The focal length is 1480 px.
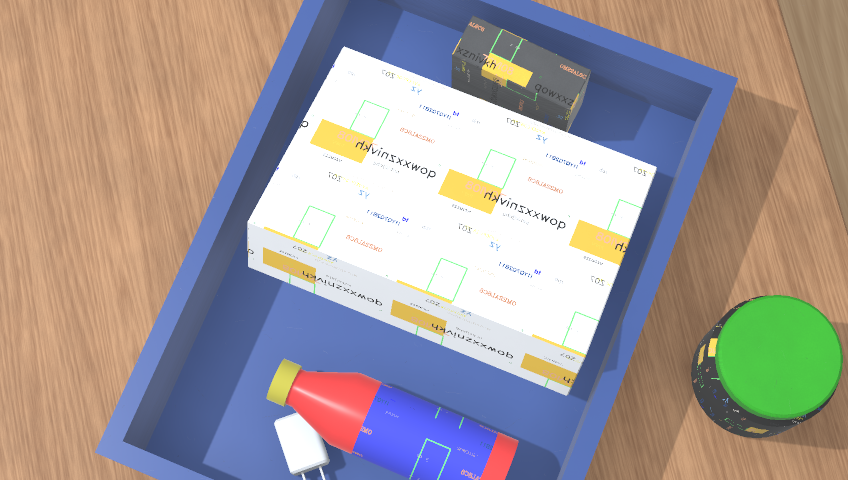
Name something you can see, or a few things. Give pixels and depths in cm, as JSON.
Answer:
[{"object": "bottle", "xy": [392, 426], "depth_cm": 98.1}]

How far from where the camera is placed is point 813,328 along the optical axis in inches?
37.75

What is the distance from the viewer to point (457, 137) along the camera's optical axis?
3.335 feet

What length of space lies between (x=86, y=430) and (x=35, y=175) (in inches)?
7.59

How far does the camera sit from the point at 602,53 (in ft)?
3.41

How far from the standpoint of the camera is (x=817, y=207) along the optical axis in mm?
1075

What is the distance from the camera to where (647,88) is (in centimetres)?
106.6

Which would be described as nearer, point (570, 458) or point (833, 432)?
point (570, 458)

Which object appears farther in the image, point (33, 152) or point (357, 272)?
point (33, 152)

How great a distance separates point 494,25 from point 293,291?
9.30 inches

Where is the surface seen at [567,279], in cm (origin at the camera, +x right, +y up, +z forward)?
(9.4, -2.6, 97.0)

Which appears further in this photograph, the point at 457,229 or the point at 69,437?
the point at 69,437

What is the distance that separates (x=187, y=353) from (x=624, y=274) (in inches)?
12.43

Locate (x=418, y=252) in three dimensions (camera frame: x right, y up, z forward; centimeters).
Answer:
(-0.4, -0.8, 96.8)

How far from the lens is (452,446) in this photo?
0.98 meters

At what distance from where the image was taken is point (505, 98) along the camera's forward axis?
1059mm

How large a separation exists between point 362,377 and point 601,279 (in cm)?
17.4

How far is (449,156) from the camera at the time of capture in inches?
39.69
